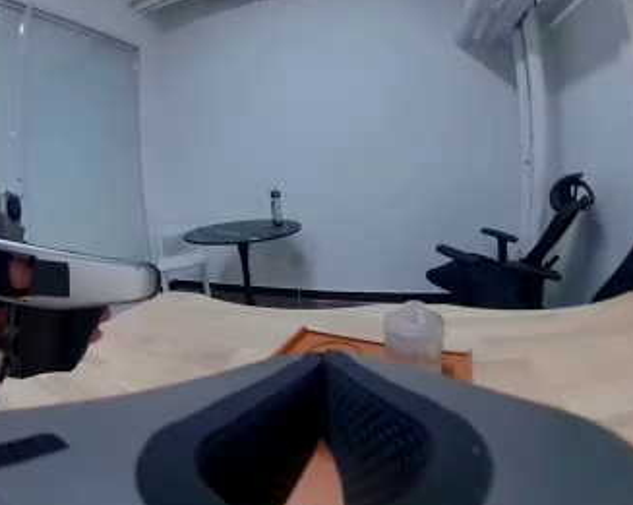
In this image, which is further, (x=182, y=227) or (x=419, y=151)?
(x=182, y=227)

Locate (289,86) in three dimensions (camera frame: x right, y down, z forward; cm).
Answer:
(-21.7, -128.2, 203.0)

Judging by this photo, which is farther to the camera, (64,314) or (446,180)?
(446,180)

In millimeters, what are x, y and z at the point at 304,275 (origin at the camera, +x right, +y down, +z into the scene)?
(-95, 192, 2413)

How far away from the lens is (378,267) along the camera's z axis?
2.236 meters

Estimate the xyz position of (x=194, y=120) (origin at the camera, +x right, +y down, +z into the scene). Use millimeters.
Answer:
(-1087, -1133, 2300)

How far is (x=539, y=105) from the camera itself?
1.247 meters

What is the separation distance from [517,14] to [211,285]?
3147 mm

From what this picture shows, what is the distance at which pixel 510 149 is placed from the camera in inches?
68.77

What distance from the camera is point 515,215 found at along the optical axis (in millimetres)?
1850

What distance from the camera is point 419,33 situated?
1692 mm

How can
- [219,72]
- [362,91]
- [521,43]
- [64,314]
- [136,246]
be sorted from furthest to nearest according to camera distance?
1. [136,246]
2. [219,72]
3. [362,91]
4. [521,43]
5. [64,314]

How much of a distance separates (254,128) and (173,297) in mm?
1798

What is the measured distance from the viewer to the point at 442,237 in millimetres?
2041

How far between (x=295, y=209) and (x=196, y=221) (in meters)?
0.958

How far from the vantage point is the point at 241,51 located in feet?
6.718

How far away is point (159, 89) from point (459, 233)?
291.0cm

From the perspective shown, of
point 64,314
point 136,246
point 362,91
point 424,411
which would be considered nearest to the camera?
point 424,411

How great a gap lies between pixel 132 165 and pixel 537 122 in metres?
3.065

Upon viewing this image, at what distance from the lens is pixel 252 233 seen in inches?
71.33

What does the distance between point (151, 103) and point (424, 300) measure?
9.726 feet

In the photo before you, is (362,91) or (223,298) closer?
(362,91)

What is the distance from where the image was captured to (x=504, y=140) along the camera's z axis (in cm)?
174.2
